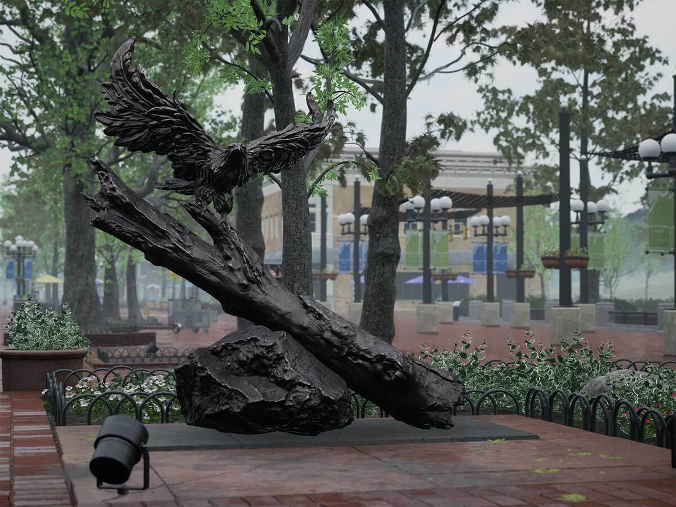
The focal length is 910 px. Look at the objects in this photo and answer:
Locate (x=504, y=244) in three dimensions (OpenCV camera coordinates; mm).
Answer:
(7560, -397, 41438)

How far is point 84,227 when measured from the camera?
92.1 ft

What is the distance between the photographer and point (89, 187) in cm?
3038

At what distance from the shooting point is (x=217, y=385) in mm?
7867

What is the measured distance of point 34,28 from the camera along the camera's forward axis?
27.6 meters

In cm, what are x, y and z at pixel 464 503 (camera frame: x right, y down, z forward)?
(82, 162, 591)

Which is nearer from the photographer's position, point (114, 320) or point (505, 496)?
point (505, 496)

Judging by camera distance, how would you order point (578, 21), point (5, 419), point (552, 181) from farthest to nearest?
point (552, 181) > point (578, 21) > point (5, 419)

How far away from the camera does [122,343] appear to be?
26.0 m

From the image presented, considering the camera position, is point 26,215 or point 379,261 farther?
point 26,215

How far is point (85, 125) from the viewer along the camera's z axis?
91.6 feet

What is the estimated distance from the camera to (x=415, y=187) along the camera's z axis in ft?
49.1

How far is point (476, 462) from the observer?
736 cm

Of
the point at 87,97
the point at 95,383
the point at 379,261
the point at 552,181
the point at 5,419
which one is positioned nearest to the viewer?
the point at 5,419

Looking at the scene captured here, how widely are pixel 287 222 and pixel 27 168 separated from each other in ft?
72.7

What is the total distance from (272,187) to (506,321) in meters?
33.0

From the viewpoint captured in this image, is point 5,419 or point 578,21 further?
point 578,21

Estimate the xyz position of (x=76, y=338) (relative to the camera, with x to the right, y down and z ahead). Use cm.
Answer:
(-417, 136, 1458)

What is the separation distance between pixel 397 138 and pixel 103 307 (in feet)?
101

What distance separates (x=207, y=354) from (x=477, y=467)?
102 inches

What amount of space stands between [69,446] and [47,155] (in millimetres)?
20105

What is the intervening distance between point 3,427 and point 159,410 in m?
1.91

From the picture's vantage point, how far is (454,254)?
2768 inches
